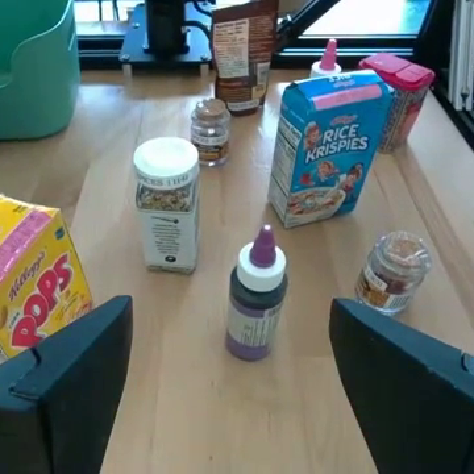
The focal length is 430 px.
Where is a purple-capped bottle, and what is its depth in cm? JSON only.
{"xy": [256, 296], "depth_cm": 25.3}
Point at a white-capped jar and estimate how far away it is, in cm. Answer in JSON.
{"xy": [166, 204], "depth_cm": 30.2}
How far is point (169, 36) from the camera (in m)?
0.577
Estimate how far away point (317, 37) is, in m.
0.616
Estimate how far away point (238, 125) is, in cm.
51.1
